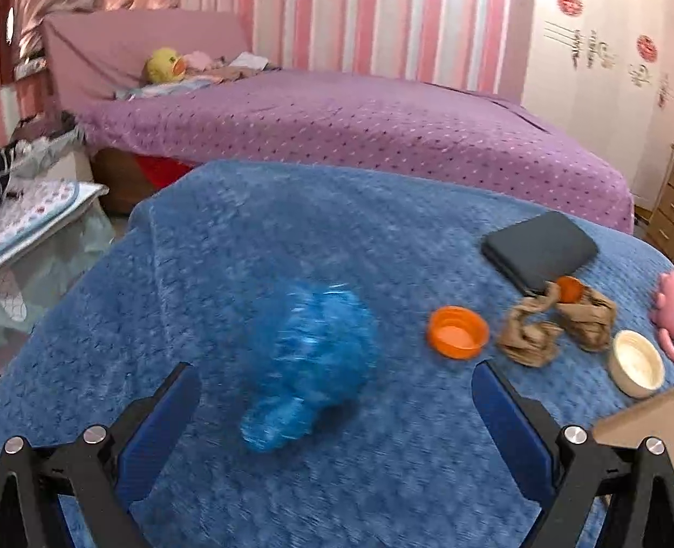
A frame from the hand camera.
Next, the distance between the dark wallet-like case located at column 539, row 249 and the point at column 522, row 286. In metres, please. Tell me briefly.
roughly 0.060 m
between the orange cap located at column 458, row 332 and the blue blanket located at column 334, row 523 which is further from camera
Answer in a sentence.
The orange cap is more distant.
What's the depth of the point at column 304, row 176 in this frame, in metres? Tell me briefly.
About 0.376 m.
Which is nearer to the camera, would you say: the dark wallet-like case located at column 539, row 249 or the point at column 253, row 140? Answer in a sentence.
It's the dark wallet-like case located at column 539, row 249.
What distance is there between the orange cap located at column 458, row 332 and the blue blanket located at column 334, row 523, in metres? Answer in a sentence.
That's roughly 0.150 m.
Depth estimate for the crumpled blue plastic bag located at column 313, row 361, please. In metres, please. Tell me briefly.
Looks like 0.140 m.
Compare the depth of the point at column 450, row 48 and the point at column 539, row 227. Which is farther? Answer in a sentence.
The more distant is the point at column 450, row 48.
